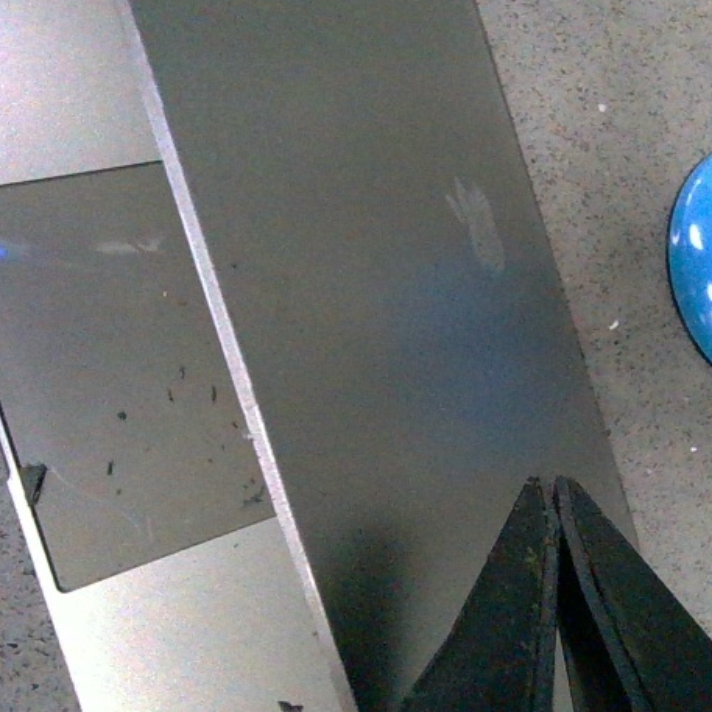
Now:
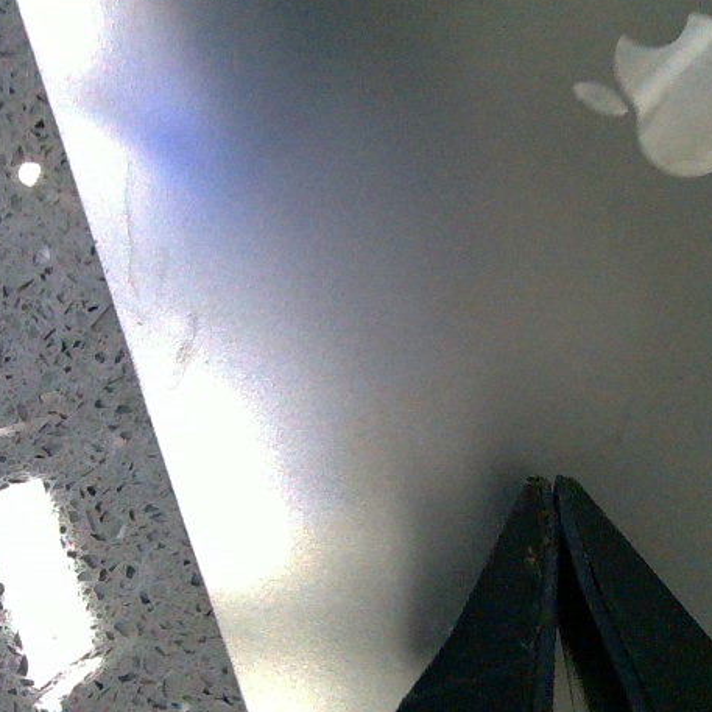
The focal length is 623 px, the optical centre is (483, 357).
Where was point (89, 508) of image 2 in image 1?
out of view
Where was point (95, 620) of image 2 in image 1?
out of view
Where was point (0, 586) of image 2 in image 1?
out of view
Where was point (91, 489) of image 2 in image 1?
out of view
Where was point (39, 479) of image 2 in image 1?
out of view
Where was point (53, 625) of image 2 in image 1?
out of view
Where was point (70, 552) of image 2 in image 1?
out of view
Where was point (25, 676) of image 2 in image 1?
out of view
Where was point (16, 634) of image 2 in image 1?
out of view
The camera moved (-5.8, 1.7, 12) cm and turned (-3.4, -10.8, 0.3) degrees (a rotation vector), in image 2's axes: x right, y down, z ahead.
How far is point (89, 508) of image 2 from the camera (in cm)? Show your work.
Same point in image 1: out of view, so can't triangulate
Depth ≈ 10.7 cm
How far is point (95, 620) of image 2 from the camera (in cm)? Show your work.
Same point in image 1: out of view, so can't triangulate
Depth ≈ 10.8 cm
